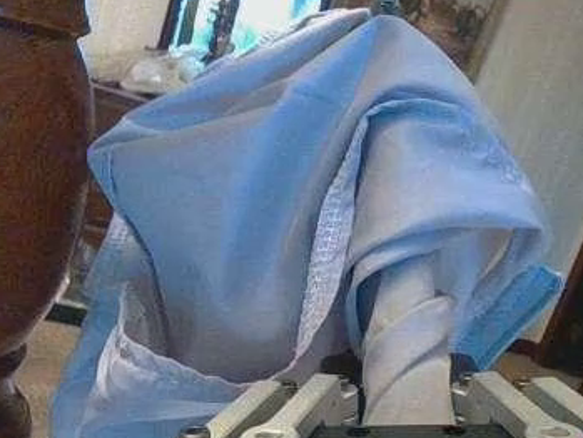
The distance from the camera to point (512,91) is 3384 mm.
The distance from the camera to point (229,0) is 3098 mm.
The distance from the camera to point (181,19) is 3095 mm.
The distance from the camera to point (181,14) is 3081 mm.
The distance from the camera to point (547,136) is 3474 mm.
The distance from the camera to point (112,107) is 2724 mm.
